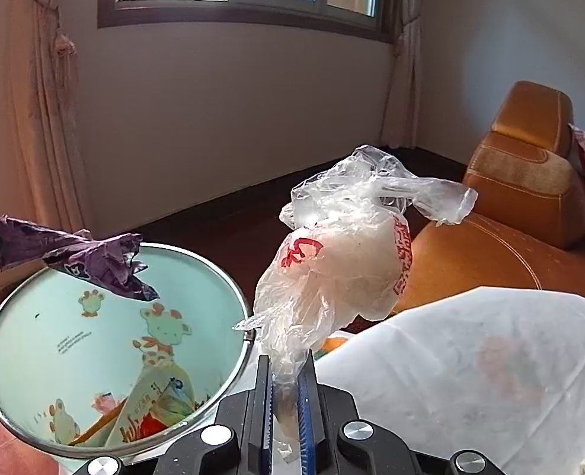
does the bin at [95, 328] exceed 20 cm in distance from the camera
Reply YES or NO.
YES

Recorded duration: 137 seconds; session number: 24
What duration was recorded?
The recorded duration was 137 seconds.

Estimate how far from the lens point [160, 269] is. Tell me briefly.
Approximately 33.9 cm.

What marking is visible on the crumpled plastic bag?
The plastic bag bears red printed markings.

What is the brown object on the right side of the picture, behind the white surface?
A leather-like seat

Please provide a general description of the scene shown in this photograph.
The photograph shows an indoor room in which a gripper at the bottom edge holds a crumpled, translucent plastic bag. A round, pale green container with cartoon animal decorations stands on the left, with a dark purple crumpled item above it. A brown leather-like seat, a white covered surface, curtains and a window are also visible.

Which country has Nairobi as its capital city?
Nairobi is the capital city of Kenya.

